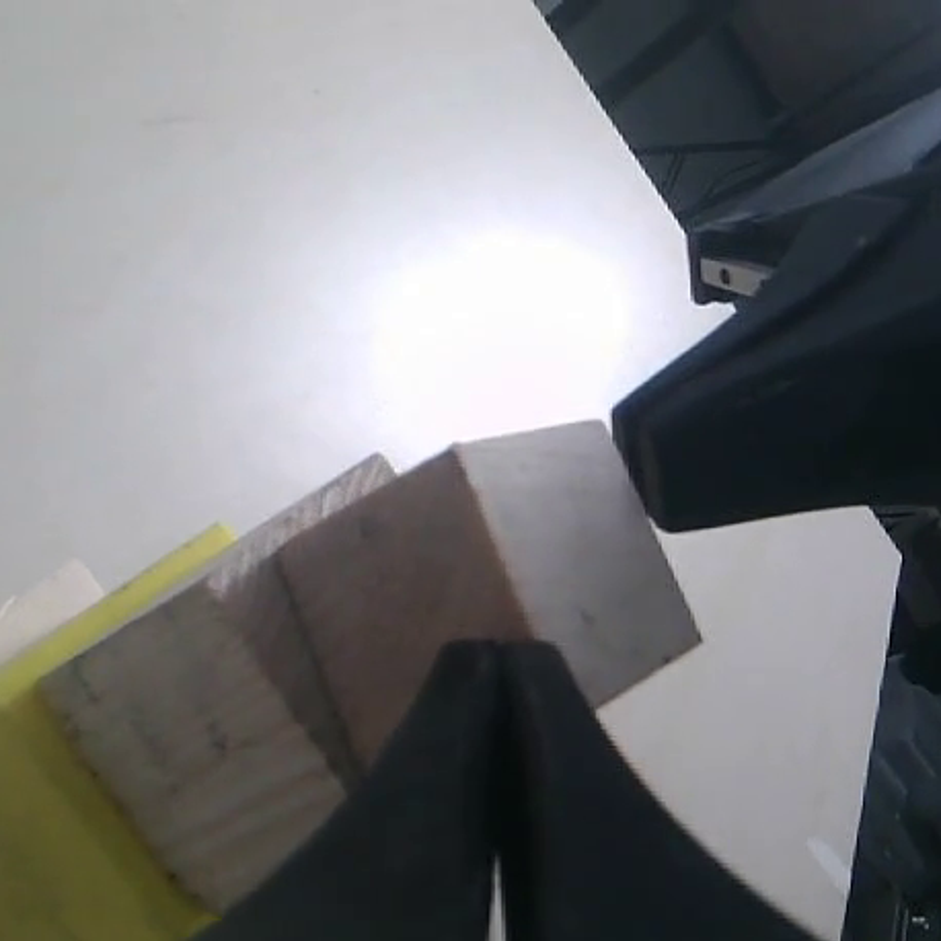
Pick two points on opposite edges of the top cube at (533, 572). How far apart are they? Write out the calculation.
Actual size: about 5.3 cm
Edge pixels: (319, 662), (651, 524)
Size in the image = sqrt((651 - 319)^2 + (662 - 524)^2) = 360 px
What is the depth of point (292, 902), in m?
0.067
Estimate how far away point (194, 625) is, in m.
0.145
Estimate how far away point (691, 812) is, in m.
0.522
